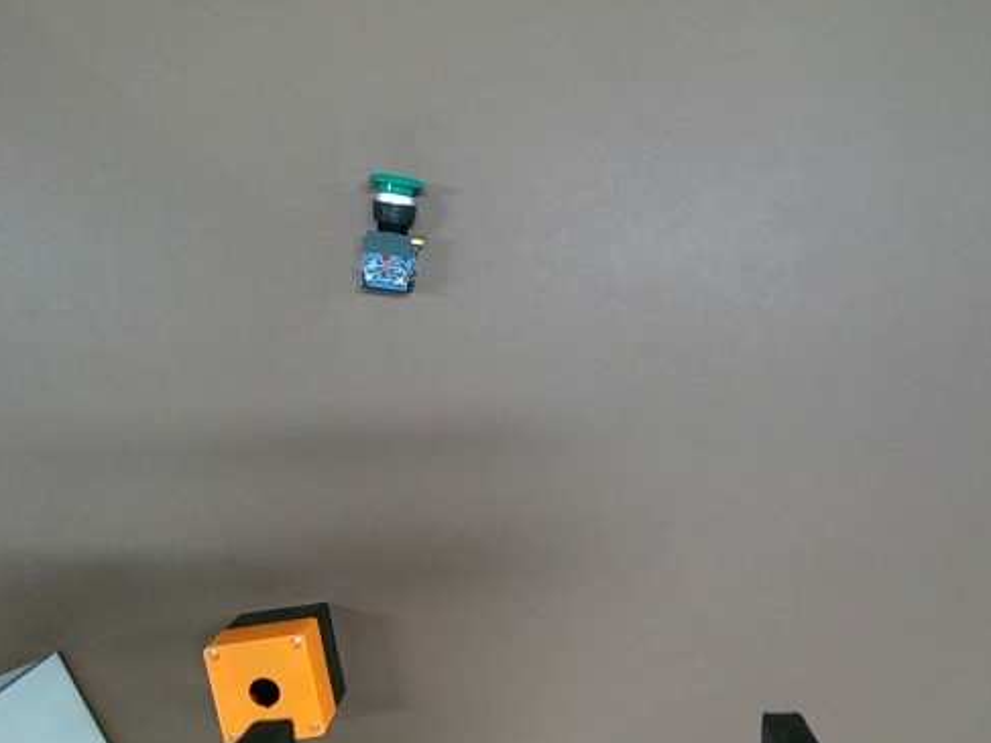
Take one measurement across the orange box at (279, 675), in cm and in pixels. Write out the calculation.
Actual span ≈ 9.0 cm
Endpoints: (212, 685), (341, 667)
Span in the image = sqrt((341 - 212)^2 + (685 - 667)^2) = 130 px
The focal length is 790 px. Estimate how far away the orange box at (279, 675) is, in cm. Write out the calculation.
Depth = focal length * actual span / span in the image = 790 * 9.0 / 130 = 54.7 cm
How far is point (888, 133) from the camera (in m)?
0.571
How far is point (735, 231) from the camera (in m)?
0.579
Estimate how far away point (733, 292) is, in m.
0.587
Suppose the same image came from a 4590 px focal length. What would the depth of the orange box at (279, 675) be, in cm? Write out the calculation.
Depth = focal length * actual span / span in the image = 4590 * 9.0 / 130 = 317.8 cm
